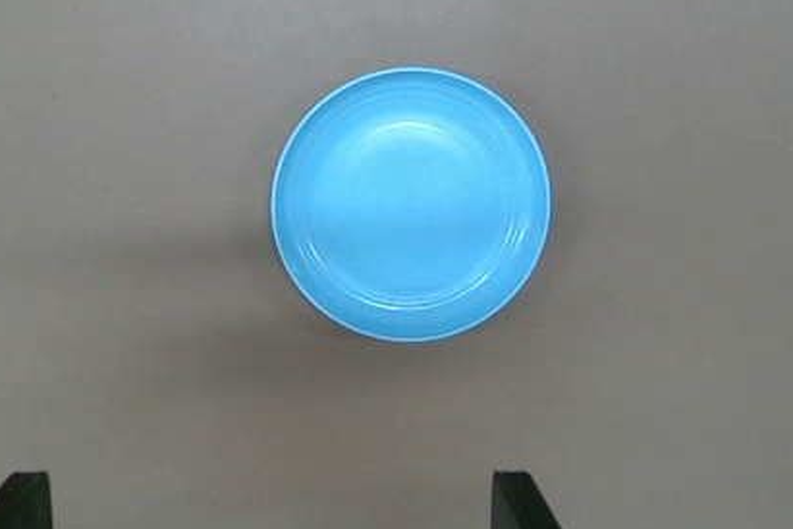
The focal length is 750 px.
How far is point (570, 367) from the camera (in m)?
0.57
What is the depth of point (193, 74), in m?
0.54
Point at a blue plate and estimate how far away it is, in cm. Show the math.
Location: (411, 188)
Opposite edges: (273, 204), (548, 204)
Apparent size = 548 − 273 = 275 px
Real size ≈ 19.5 cm
Depth = focal length × real size ÷ apparent size = 750 × 19.5 ÷ 275 = 53.2 cm
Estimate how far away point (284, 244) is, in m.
0.54
